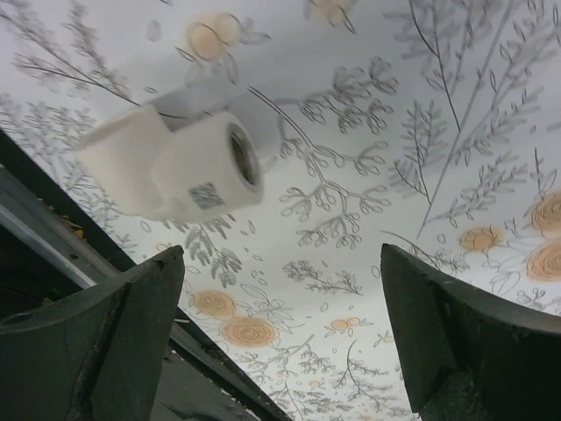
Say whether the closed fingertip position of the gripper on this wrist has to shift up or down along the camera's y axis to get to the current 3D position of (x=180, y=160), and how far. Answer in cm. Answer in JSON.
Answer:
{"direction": "up", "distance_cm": 3.8}

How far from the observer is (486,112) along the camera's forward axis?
13.9cm

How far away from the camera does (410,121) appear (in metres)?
0.142

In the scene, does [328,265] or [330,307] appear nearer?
[328,265]

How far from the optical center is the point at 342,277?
20.6 centimetres

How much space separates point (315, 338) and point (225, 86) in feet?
0.619

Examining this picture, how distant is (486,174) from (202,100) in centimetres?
13.1

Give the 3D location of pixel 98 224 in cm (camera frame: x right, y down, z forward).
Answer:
(-9.9, 0.7, 18.1)

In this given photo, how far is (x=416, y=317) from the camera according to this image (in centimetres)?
10.9

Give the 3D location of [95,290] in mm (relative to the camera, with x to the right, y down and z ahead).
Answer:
(-55, 23, 97)

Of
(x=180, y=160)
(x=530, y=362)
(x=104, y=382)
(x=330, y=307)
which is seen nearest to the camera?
(x=530, y=362)

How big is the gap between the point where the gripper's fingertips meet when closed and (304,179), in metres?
0.038

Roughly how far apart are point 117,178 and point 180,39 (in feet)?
0.180

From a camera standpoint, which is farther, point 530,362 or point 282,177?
point 282,177

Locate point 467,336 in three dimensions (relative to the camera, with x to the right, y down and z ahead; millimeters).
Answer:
(42, 29, 79)

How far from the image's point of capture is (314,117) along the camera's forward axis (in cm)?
14.2

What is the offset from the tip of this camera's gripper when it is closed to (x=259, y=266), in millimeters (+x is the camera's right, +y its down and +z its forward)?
(-13, 12, 51)

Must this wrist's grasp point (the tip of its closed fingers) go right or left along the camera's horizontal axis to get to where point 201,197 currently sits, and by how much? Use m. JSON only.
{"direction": "left", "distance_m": 0.028}

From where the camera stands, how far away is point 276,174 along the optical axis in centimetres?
16.0

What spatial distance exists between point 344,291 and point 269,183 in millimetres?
93

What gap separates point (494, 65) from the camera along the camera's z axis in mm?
127

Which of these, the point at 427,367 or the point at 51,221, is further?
the point at 51,221

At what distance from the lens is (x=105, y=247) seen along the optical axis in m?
0.204

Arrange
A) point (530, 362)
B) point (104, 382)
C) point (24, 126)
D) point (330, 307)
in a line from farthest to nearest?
point (330, 307) > point (24, 126) > point (104, 382) > point (530, 362)

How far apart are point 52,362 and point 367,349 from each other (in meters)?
0.234

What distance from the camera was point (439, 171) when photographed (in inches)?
6.21

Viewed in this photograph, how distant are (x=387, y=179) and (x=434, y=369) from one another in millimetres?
88
